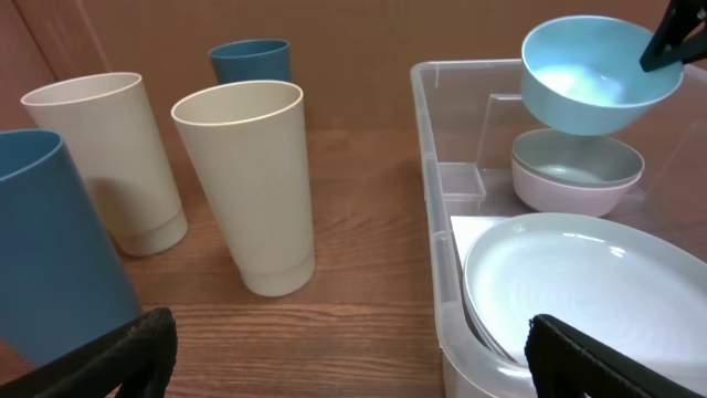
[request] With pixel x growing to the right, is the gripper's x-coordinate larger or smaller than the blue cup @ column 249, row 60's in the camera image?
[reply] Larger
[request] A guess about which side of the blue cup @ column 249, row 60 the beige cup @ column 92, row 106 is on turned out incorrect. Which side was guessed, right or left?
[reply] Right
[request] If the arm jogs its gripper a bit to the left in the camera image, does that move it toward or away from the beige cup @ column 92, row 106?
[reply] Toward
